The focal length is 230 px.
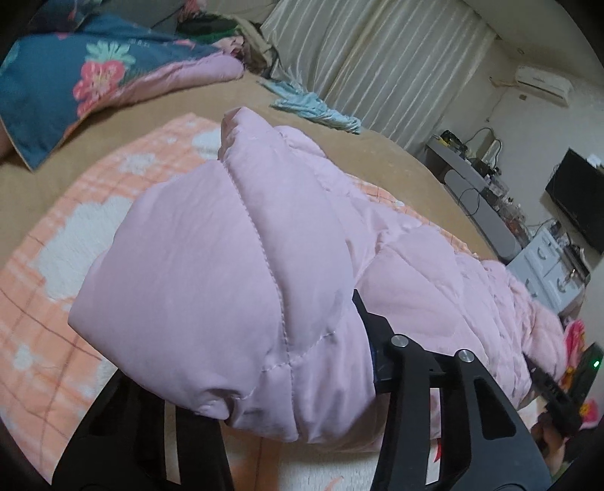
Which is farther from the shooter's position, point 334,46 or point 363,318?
point 334,46

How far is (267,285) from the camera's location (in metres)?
0.06

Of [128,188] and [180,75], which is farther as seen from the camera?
[180,75]

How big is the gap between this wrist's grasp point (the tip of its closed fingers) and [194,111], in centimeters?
57.6

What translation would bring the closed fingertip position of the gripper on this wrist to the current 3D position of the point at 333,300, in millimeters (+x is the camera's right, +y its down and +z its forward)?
(10, -16, -60)

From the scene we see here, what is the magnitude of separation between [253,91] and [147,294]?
1.10 meters

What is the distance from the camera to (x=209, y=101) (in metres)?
0.58

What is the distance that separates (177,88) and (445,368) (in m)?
0.84

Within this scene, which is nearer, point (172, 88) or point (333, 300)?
point (333, 300)

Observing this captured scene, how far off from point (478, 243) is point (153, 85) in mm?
1229

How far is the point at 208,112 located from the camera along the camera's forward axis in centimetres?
50.7

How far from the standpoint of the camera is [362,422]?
5.8cm

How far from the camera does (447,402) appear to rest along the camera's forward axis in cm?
5.6

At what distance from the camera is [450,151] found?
2.00 m

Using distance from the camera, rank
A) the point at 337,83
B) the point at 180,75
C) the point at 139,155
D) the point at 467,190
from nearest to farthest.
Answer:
the point at 139,155 < the point at 180,75 < the point at 467,190 < the point at 337,83

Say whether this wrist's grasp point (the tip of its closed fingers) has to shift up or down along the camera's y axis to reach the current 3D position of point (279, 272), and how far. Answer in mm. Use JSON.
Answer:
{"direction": "up", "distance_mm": 26}

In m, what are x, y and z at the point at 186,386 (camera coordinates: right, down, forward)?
(-0.029, 0.037, 0.045)

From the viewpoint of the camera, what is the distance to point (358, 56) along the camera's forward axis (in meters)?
1.81

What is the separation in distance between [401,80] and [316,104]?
1837mm

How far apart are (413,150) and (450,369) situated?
9.746ft

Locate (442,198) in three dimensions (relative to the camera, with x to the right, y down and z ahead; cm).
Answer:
(67.6, -20.3, 95.6)

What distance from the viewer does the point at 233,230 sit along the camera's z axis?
0.07 metres

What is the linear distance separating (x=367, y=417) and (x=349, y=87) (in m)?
2.68

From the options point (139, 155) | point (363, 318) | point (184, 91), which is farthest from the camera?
point (184, 91)

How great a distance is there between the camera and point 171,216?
0.212 ft

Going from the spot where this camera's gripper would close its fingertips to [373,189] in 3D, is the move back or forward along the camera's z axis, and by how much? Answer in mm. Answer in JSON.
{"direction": "forward", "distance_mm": 392}

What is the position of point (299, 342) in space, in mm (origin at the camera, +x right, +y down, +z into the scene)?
(-1, 29, 62)
